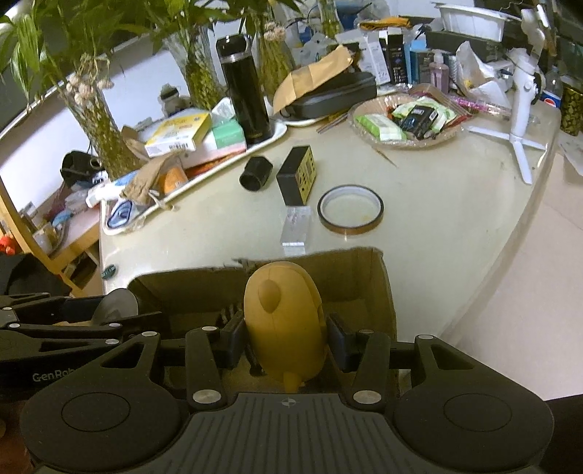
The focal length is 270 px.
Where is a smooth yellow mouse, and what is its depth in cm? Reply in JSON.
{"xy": [286, 328], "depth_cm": 11.3}
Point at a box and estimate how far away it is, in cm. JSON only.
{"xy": [383, 292], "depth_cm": 18.4}
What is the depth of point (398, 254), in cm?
29.2
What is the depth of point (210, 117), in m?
0.487
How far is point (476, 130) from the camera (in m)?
0.422
